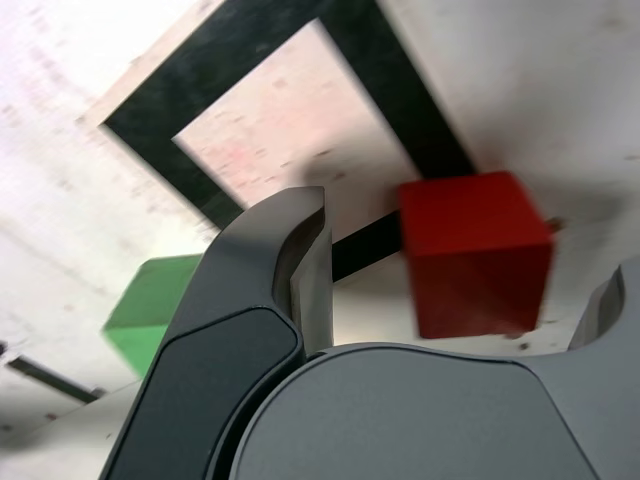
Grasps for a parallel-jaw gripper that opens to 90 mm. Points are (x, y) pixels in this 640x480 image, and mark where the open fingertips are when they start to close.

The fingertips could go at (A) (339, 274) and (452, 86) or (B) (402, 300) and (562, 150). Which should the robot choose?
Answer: B

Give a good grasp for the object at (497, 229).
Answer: [[381, 282], [569, 187]]

